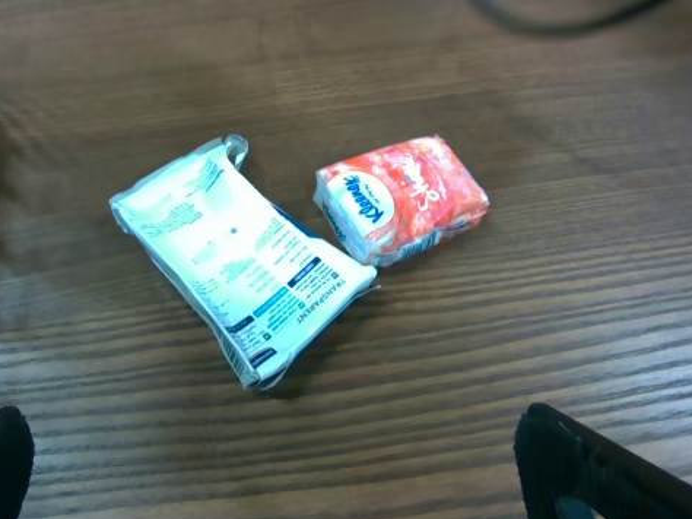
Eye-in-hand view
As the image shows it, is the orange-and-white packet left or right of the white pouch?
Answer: right
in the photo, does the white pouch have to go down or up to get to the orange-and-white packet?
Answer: up
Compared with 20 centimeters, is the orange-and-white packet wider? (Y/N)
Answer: N
